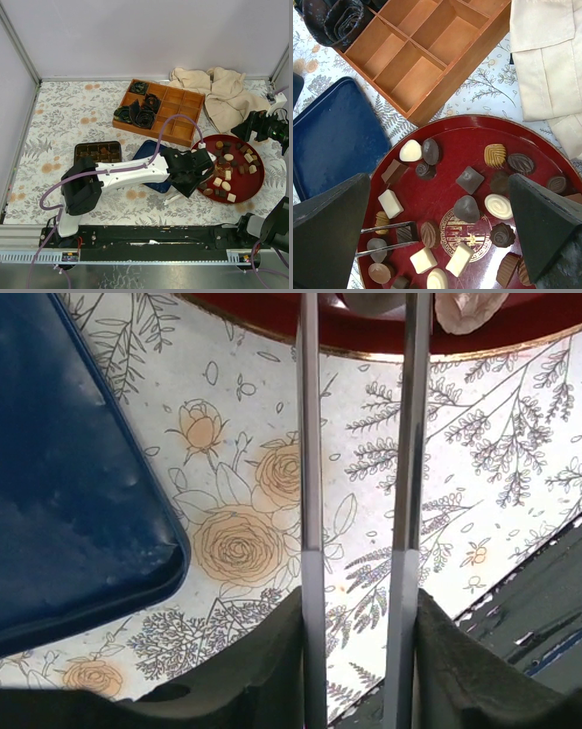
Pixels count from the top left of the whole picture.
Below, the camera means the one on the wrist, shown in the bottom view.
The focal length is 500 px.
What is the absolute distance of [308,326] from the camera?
133 millimetres

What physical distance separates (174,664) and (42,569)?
0.07m

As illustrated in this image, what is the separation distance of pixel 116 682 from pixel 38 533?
8.7 cm

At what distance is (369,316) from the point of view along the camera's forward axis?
165 millimetres

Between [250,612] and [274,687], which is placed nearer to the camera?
[274,687]

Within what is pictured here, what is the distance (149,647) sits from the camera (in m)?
0.25

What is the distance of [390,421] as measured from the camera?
20.1 cm

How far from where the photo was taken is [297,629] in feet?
0.38

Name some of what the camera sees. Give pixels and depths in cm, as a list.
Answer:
- flowery tablecloth [502,456]: 20.6 cm

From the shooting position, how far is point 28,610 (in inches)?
9.44

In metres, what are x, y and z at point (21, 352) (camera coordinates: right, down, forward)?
(-0.091, -0.054, 0.190)

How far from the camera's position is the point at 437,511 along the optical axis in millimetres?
218

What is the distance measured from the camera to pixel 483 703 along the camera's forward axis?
0.204ft

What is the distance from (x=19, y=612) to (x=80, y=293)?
0.461 feet

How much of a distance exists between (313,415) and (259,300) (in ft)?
0.20

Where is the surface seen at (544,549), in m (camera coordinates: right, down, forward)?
(0.122, 0.019, 0.226)

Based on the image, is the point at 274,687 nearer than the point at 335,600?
Yes

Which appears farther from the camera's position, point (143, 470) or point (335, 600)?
point (335, 600)
